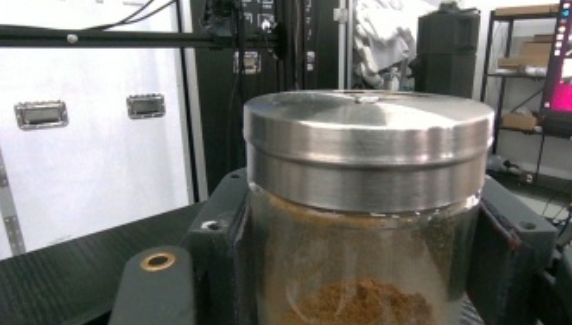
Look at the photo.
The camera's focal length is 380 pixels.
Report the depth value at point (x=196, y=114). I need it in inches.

approximately 72.4 in

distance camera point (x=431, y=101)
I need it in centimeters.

approximately 8.0 cm

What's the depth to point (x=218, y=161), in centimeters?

approximately 195.3 cm

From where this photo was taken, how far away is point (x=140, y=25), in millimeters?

approximately 1642 mm

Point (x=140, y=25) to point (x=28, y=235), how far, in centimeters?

approximately 97.0 cm

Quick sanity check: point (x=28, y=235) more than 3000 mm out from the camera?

no

